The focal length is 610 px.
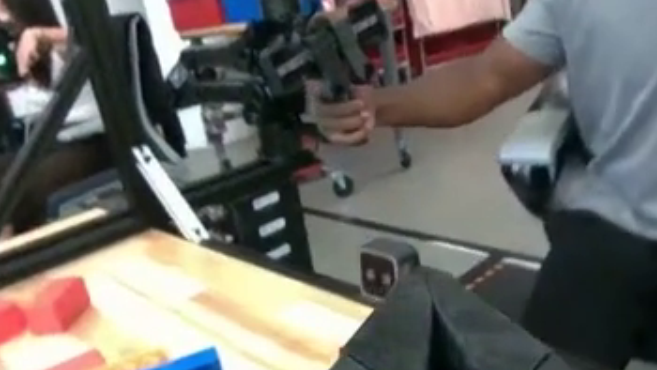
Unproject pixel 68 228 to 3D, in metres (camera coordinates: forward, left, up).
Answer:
(0.778, 0.324, -0.054)

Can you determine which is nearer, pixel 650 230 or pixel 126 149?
pixel 650 230

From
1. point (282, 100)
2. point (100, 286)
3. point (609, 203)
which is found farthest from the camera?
point (282, 100)

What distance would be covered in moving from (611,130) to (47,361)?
0.595 meters

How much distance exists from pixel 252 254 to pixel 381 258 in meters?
0.182

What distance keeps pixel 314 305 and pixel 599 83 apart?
396 mm

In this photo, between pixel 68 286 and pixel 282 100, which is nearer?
pixel 68 286

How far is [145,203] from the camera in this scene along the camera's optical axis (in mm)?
781

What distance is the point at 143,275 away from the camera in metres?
0.633

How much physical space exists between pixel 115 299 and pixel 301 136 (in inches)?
15.92

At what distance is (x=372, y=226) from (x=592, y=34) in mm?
1932

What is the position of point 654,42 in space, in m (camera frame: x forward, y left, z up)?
(0.589, -0.325, 0.143)

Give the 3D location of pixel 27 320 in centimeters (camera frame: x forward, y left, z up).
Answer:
(56.4, 27.3, -12.3)

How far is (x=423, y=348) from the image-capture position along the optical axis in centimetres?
7.6

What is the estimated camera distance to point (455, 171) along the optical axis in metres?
3.022

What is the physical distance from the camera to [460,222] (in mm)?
2404

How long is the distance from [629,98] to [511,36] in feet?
0.531

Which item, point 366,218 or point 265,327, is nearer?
point 265,327

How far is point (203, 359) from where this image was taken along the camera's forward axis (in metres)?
0.414

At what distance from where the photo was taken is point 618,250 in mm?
680

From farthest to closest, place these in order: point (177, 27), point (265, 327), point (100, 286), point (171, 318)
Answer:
1. point (177, 27)
2. point (100, 286)
3. point (171, 318)
4. point (265, 327)

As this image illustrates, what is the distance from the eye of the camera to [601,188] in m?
0.692

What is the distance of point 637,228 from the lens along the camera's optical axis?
0.672m
